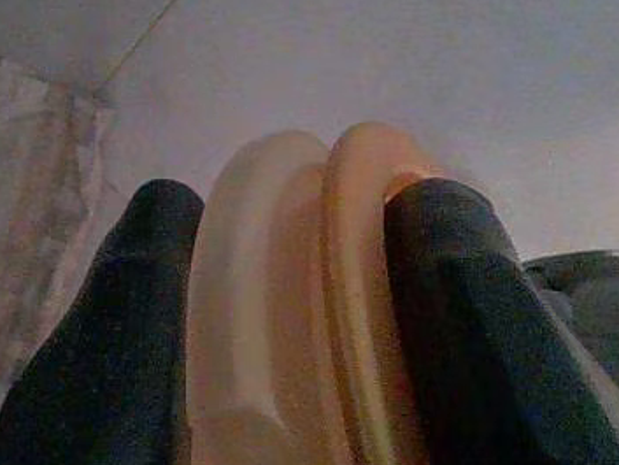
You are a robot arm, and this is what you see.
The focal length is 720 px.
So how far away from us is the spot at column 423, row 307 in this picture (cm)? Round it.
7
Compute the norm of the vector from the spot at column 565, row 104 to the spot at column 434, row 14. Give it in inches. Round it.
5
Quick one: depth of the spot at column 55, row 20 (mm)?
613
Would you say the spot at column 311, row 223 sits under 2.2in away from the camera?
no
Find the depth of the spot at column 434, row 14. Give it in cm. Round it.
63
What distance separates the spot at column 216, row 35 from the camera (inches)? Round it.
25
